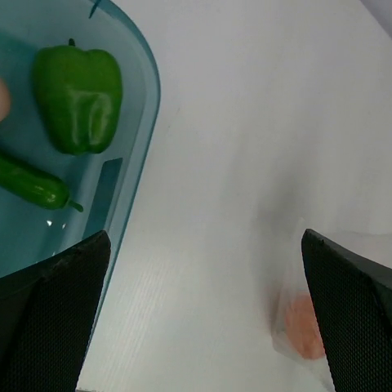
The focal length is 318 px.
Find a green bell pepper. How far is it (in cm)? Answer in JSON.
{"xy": [79, 86], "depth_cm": 26.1}
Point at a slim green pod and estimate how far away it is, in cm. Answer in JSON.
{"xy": [6, 167], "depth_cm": 26.9}
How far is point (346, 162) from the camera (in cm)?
53.5
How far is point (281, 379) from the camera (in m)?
0.47
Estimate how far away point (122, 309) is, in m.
0.34
